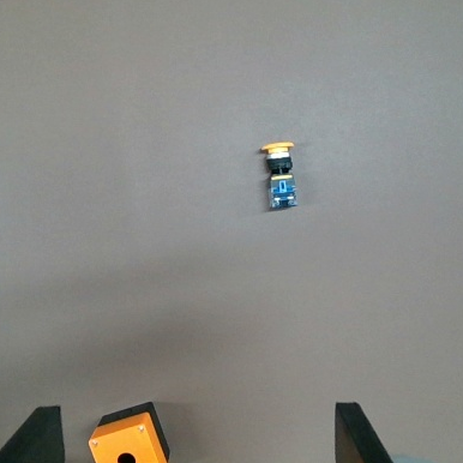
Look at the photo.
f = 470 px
<question>In a selfie-style mirrored version of this photo, is the orange box at (130, 450) on the left side?</question>
<answer>no</answer>
<question>Which gripper side, right or left, should face away from the orange-capped button at (278, 176) for a sideways push, as the camera sees it?</question>
<answer>left</answer>
<question>If this photo were printed as a transparency, would the orange box at (130, 450) appear on the left or right when viewed face-up?</question>
<answer>left</answer>
<question>If the wrist camera were remounted upside down, on which side of the orange-capped button at (278, 176) would the gripper show up in its photos, left or right?</question>
<answer>right</answer>
